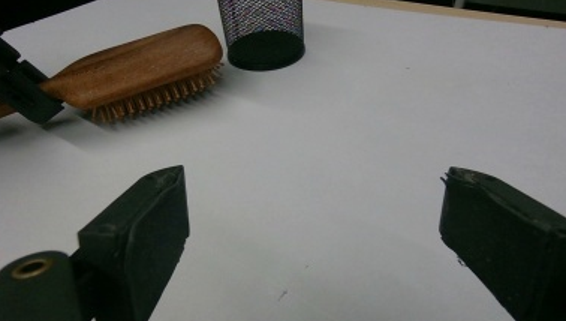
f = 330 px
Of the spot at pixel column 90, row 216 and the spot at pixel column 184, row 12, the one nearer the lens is the spot at pixel column 90, row 216.
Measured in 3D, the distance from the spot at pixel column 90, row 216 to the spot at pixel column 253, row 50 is 20 centimeters.
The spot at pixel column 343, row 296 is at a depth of 16 centimeters.
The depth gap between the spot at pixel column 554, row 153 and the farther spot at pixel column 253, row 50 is 10 centimeters.
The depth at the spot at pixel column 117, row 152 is 25 centimeters.
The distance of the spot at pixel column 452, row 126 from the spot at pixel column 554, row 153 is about 6 centimeters.
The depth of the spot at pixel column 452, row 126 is 24 centimeters.
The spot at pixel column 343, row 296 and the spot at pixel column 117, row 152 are 19 centimeters apart.
